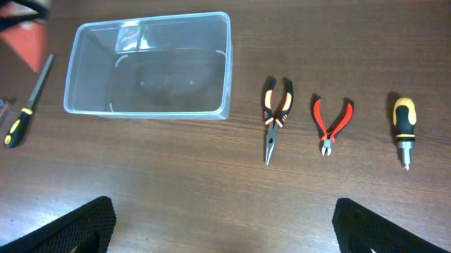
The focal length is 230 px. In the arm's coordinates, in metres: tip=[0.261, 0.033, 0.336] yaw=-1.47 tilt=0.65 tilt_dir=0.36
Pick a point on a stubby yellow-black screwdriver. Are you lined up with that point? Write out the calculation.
Stubby yellow-black screwdriver: at (404, 114)
Spot straight below the gripper: (259, 181)
Error right in the image ≈ 0.243 m
Error up in the image ≈ 0.111 m
Image right, in the arm's axes = (cos(yaw), sin(yaw)) = (cos(-1.47), sin(-1.47)) = (0.101, -0.995)
Image up, in the arm's axes = (-sin(yaw), cos(yaw)) = (0.995, 0.101)
Move = error right * image right + error up * image up = 0.243 * (0.101, -0.995) + 0.111 * (0.995, 0.101) = (0.135, -0.231) m
New position = tip + move = (0.261, 0.033) + (0.135, -0.231) = (0.396, -0.198) m
Length of the move = sqrt(0.135^2 + (-0.231)^2) = 0.268 m
Lined up (within 0.02 m)? 0.268 >= 0.02, so no
